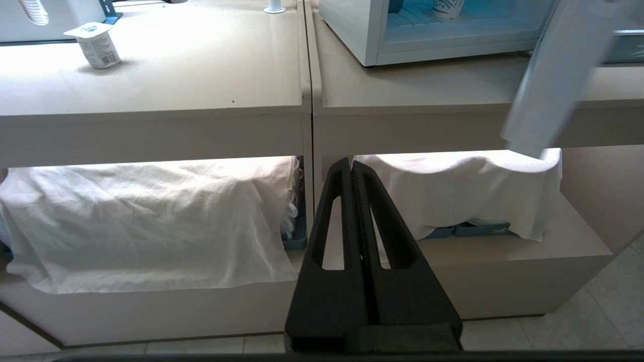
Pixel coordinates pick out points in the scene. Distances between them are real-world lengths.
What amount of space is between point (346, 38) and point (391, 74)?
0.408ft

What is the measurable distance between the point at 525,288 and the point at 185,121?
41.97 inches

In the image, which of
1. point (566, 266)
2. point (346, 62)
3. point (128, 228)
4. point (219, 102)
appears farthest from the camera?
point (566, 266)

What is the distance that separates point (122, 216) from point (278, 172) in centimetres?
40.0

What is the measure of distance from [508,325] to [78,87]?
1.403 m

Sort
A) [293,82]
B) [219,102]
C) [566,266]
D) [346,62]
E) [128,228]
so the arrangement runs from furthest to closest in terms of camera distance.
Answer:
[566,266], [128,228], [346,62], [293,82], [219,102]

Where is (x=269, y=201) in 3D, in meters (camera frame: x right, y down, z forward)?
(-0.129, 0.040, 0.808)

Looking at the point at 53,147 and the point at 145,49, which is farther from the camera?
the point at 145,49

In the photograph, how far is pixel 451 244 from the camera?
91.6 centimetres

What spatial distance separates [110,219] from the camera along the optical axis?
31.66 inches

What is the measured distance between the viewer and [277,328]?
1088 mm

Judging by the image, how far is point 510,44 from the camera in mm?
617

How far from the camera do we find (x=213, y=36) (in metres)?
0.709

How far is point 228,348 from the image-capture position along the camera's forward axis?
1.086 m

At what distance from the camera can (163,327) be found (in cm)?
102.4

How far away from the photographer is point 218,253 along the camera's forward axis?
0.832 metres

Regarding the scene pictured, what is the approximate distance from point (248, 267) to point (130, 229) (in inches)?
12.08

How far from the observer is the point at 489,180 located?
2.623 feet

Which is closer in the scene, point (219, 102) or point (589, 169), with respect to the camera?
point (219, 102)

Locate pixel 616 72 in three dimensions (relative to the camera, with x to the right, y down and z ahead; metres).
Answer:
(0.542, -0.208, 0.601)

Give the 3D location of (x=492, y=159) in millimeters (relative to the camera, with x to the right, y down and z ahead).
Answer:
(413, -63, 791)

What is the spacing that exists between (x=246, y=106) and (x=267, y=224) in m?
0.393

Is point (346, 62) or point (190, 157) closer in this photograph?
point (190, 157)
